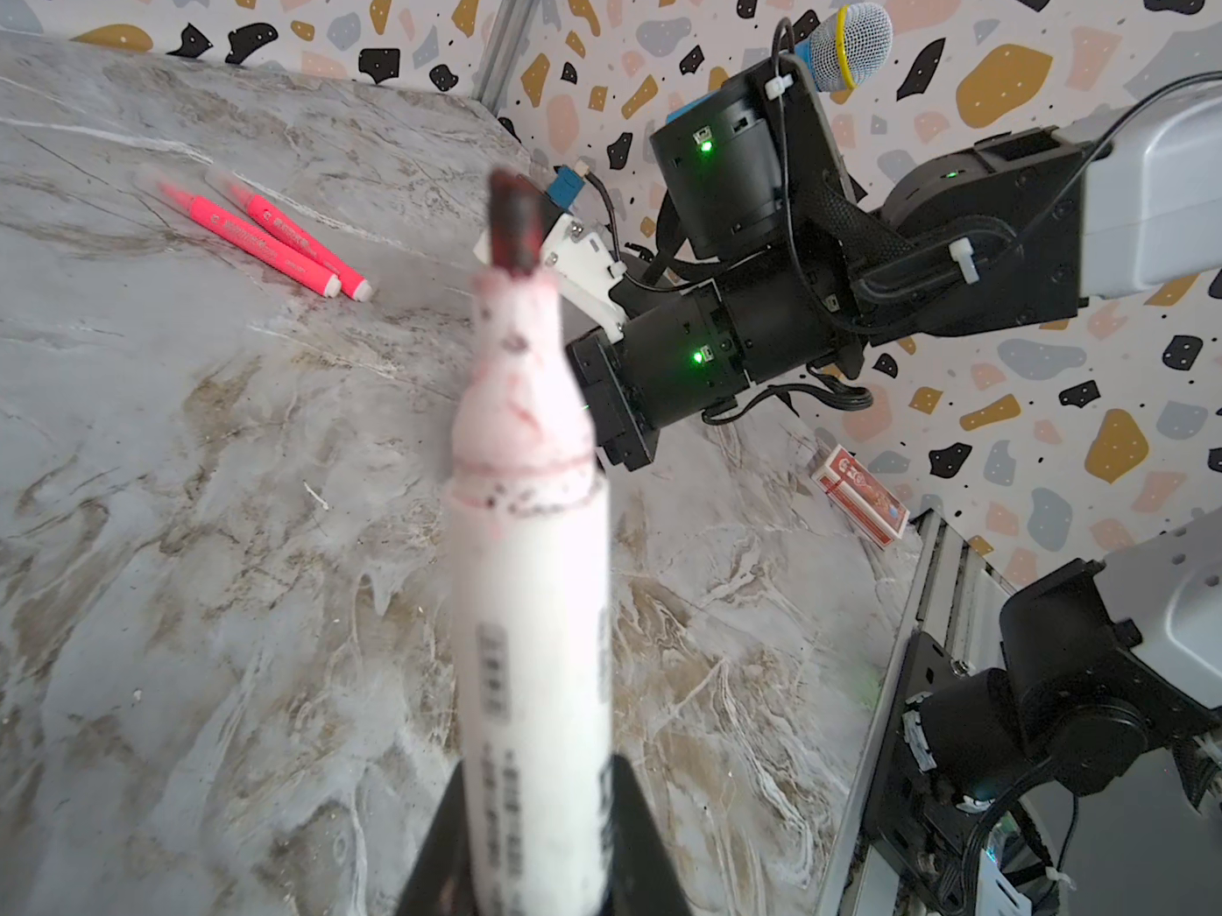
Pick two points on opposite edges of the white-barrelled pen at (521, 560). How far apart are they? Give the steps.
Actual size ~ 1.4 cm
Opposite edges: (451, 562), (608, 558)
Apparent size = sqrt((608 - 451)**2 + (562 - 558)**2) = 157 px
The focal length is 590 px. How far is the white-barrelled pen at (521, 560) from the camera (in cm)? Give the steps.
Distance = focal length * actual size / apparent size = 590 * 1.4 / 157 = 5.3 cm
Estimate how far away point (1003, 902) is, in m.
0.353
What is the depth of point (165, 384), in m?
0.300
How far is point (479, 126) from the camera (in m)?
0.699
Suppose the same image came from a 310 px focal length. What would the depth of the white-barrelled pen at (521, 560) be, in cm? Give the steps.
Distance = focal length * actual size / apparent size = 310 * 1.4 / 157 = 2.8 cm
